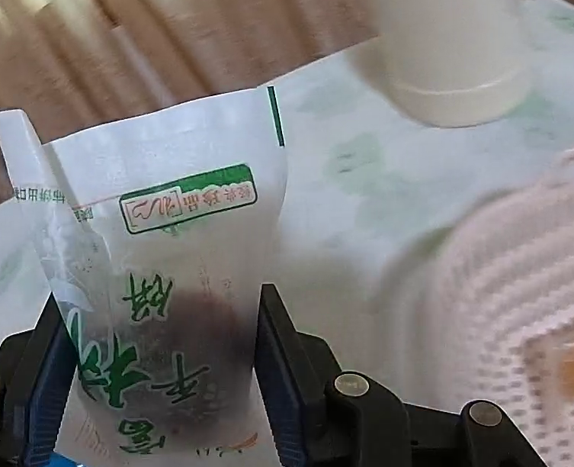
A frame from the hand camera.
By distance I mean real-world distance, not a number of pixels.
The distance separating point (412, 391) and point (72, 355) is roughly 6.6 inches.
From the camera's viewpoint, the farther of point (412, 391) and point (203, 26) is point (203, 26).
Looking at point (327, 16) and point (72, 355), the one further back is point (327, 16).
Point (365, 123) lies at roughly 14.6 inches from the camera.
From the lens, point (52, 82) is about 30.4 inches away.
The Euclidean distance from point (365, 123) to point (327, 16) measures 21.1 inches.
